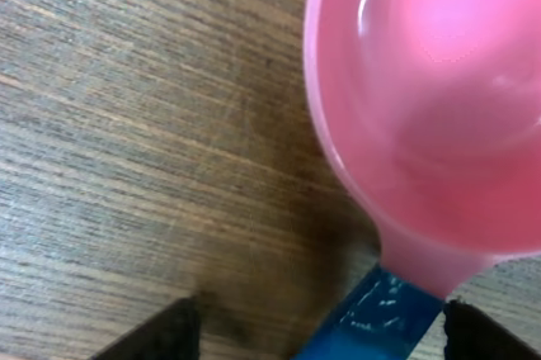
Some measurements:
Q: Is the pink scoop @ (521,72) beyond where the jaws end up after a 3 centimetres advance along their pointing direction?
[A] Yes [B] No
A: B
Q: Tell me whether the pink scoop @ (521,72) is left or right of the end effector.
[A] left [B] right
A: B
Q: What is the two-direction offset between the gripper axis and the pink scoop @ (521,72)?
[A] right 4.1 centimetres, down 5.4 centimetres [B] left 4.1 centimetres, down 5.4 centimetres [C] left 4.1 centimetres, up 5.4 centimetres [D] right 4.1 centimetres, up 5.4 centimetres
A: D
